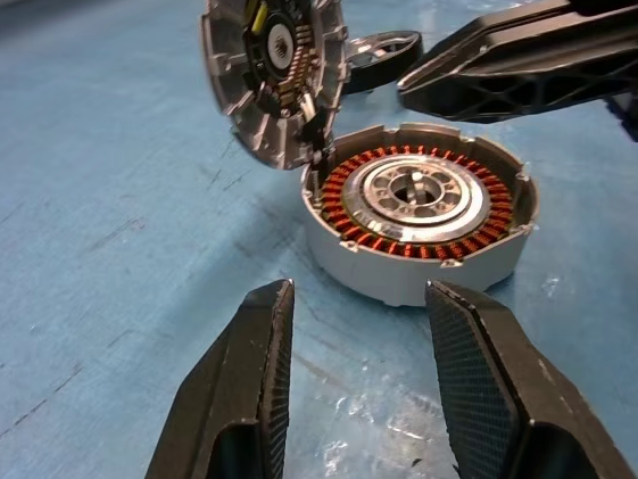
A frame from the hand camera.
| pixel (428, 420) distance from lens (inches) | 5.6 |
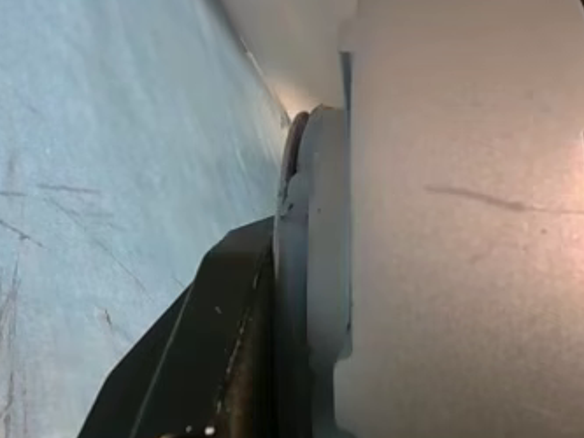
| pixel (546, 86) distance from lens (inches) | 2.9 |
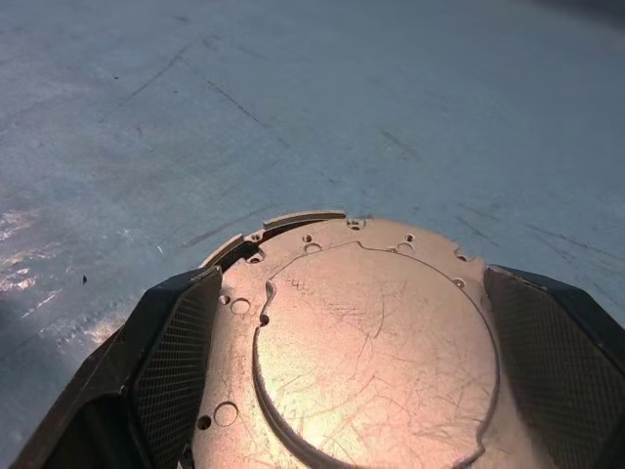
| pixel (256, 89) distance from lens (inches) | 9.1 |
